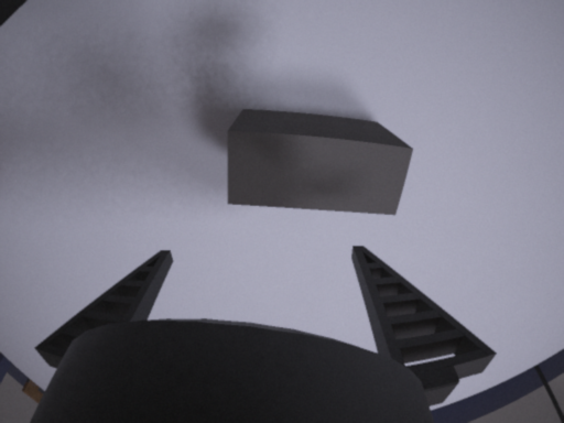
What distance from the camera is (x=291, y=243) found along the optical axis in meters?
0.262

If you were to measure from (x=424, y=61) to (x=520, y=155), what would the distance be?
14.6 centimetres

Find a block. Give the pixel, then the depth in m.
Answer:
[315, 162], 0.152 m

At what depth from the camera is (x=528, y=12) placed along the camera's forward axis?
14.5cm

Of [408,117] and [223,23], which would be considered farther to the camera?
[408,117]

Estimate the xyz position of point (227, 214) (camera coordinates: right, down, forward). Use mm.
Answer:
(-47, 2, 246)

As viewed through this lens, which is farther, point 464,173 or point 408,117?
point 464,173

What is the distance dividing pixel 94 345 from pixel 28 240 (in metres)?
0.373

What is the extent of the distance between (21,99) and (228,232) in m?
0.248

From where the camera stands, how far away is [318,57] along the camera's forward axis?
0.601 ft

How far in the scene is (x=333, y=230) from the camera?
0.255 meters

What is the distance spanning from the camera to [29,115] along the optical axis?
0.191 metres

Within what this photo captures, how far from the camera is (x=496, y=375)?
46.9cm

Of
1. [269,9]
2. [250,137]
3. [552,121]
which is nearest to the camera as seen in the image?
[250,137]

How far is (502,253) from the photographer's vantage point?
10.90 inches

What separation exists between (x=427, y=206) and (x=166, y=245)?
9.80 inches

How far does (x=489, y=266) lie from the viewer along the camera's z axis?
11.24 inches

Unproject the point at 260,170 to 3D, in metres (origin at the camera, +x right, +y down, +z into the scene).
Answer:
(-0.012, -0.022, 0.155)
